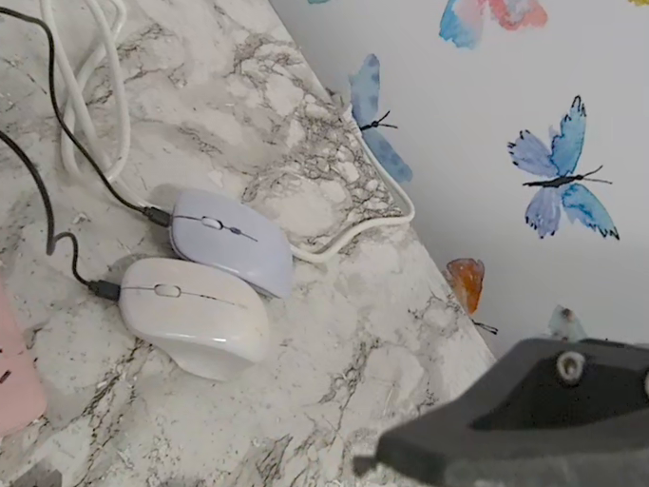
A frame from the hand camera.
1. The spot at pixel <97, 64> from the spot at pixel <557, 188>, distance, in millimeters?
approx 466 mm
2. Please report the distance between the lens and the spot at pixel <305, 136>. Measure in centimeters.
It's 62.9 cm away.
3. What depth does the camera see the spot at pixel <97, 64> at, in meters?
That's 0.478 m.
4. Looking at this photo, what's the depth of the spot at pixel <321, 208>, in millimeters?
Maybe 600 mm.
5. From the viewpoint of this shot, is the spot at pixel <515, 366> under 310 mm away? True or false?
true
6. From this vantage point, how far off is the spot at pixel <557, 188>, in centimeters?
67.4 cm.
